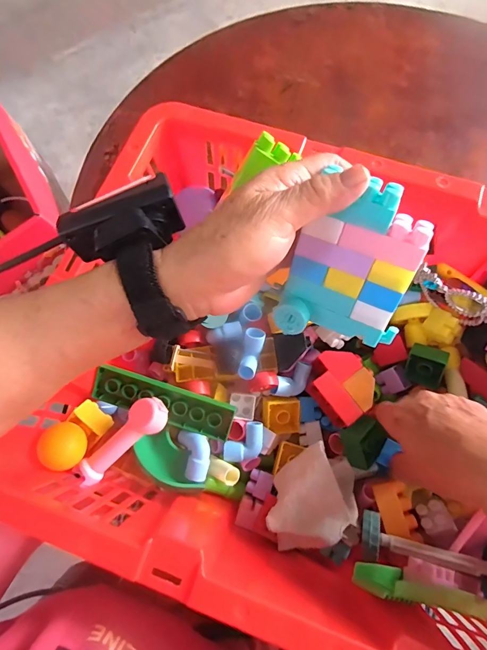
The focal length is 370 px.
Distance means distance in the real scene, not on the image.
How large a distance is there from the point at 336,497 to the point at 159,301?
0.712ft

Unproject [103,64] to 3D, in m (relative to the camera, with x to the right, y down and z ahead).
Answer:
(-0.484, -0.901, 1.275)

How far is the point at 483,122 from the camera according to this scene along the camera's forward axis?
52.9 cm

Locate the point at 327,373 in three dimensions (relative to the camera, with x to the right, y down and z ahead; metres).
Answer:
(0.076, 0.044, 0.336)

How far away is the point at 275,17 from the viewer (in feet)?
1.907

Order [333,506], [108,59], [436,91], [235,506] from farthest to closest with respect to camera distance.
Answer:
[108,59] > [436,91] > [235,506] > [333,506]

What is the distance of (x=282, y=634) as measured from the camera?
0.697 ft

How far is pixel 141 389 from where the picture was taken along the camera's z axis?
330 millimetres

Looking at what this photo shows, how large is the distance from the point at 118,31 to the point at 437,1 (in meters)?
1.150

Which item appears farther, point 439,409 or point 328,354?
point 328,354

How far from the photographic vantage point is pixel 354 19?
58.7 cm

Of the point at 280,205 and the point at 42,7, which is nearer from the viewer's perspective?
the point at 280,205

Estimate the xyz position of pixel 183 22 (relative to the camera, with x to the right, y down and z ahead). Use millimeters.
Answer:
(-212, -1072, 1309)

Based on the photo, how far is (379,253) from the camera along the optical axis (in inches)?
8.49

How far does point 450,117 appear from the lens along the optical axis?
1.737 ft

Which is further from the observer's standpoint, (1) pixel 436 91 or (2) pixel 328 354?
(1) pixel 436 91

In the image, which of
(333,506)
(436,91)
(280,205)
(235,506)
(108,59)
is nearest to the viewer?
(280,205)

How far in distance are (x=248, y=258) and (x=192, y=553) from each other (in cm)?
18.2

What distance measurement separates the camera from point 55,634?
0.735 feet

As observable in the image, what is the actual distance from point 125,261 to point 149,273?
18 millimetres

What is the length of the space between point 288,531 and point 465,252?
0.289m

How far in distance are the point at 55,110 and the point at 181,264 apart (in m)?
1.299

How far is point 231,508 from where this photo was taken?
1.095 feet
